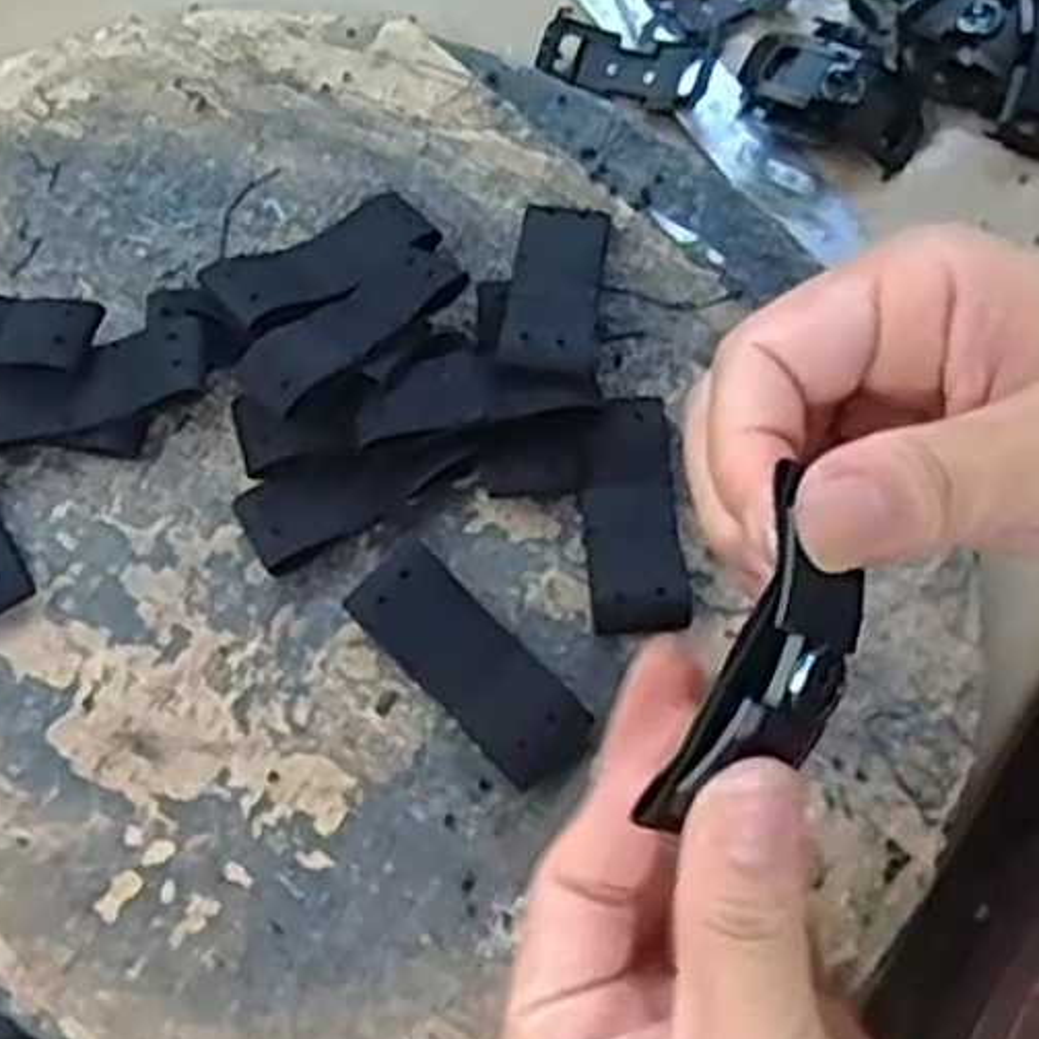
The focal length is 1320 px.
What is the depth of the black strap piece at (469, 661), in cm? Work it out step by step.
Edges: (373, 570), (571, 767)
Real size ≈ 7.0 cm
Size in the image = sqrt((571 - 373)^2 + (767 - 570)^2) = 279 px
Depth = focal length * real size / size in the image = 1320 * 7.0 / 279 = 33.1 cm
